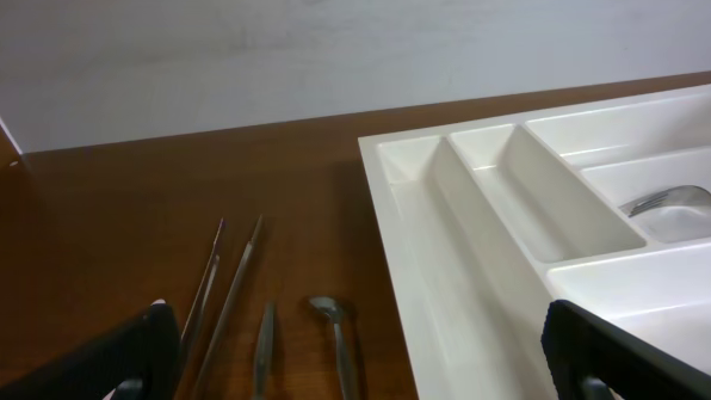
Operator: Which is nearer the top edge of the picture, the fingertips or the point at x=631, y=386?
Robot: the fingertips
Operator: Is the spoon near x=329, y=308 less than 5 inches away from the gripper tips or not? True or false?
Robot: false
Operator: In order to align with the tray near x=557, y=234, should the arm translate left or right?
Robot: right
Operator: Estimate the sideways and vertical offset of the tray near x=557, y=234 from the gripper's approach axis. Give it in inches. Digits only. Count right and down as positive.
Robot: [6.7, 4.6]
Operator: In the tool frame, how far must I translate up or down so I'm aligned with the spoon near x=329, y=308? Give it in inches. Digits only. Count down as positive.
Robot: 5.6
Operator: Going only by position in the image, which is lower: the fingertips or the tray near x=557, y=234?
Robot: the fingertips
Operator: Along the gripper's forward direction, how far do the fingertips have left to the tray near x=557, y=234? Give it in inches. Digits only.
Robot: 8.5
